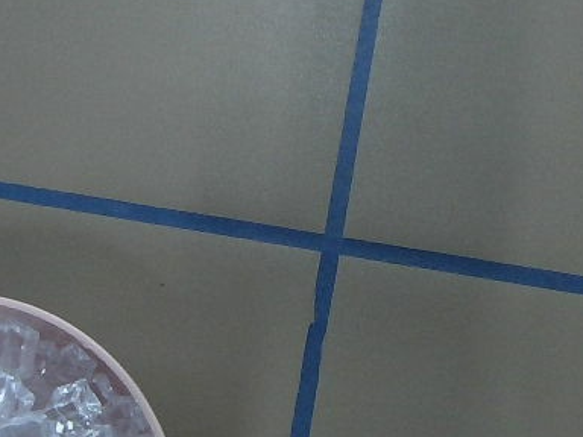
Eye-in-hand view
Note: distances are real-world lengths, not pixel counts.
- pixel x=67, y=47 distance from pixel x=243, y=49: 105 mm
- sensor-to-pixel x=451, y=164 distance: 401 mm
- pixel x=173, y=346 camera distance: 384 mm
- viewer distance to pixel x=67, y=47: 413 mm
- pixel x=175, y=380 distance to camera: 382 mm
- Euclidean pixel x=175, y=380–pixel x=378, y=91: 199 mm
